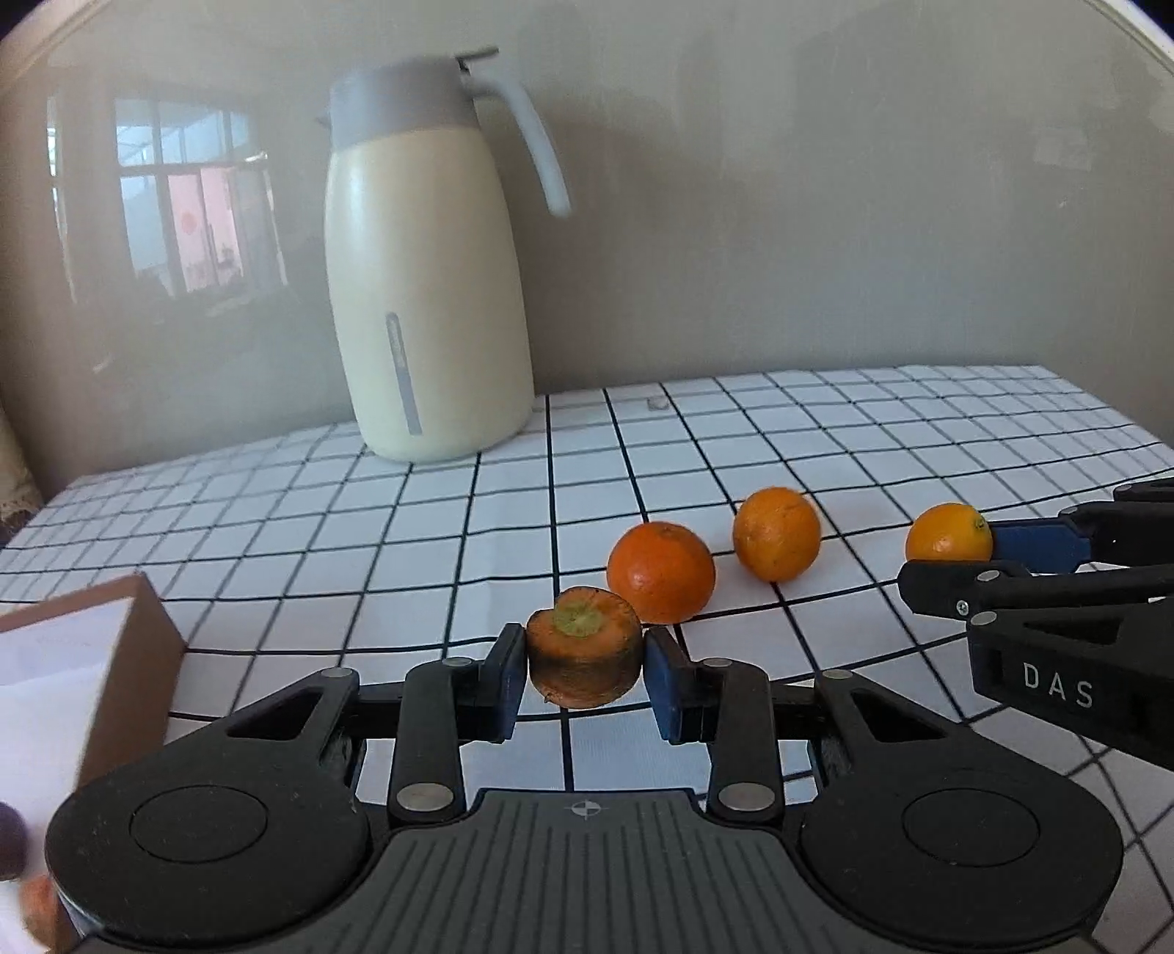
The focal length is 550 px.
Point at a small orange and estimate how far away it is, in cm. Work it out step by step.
Location: (662, 568)
Edges: (624, 534), (701, 609)
Size in pixels = √((701 - 624)² + (609 - 534)²) = 107 px
Physical size ≈ 4.2 cm
Depth = focal length × physical size / size in pixels = 550 × 4.2 / 107 = 21.6 cm
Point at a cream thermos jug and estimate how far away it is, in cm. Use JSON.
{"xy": [422, 263], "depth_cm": 29.3}
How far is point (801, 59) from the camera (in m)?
0.32
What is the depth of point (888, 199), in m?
0.39
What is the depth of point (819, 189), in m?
0.39
